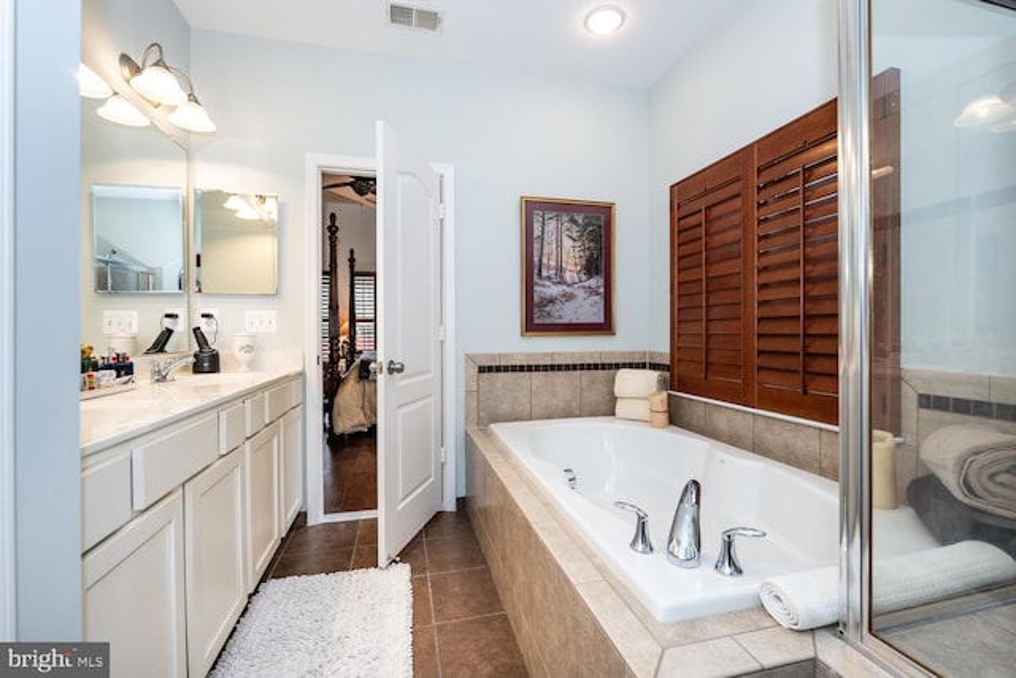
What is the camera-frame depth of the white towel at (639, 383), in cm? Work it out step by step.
Opposite edges: (613, 384), (665, 384)
True size parallel to the image plane ≈ 31.3 cm
Size in the image = 665 - 613 = 52 px
Focal length ≈ 430 px
Distance from the camera = focal length × true size / size in the image = 430 × 31.3 / 52 = 258.8 cm
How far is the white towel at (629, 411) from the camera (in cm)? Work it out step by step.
Opposite edges: (614, 408), (649, 410)
True size parallel to the image plane ≈ 21.0 cm
Size in the image = √((649 - 614)² + (410 - 408)²) = 35 px
Distance from the camera = focal length × true size / size in the image = 430 × 21.0 / 35 = 258.0 cm
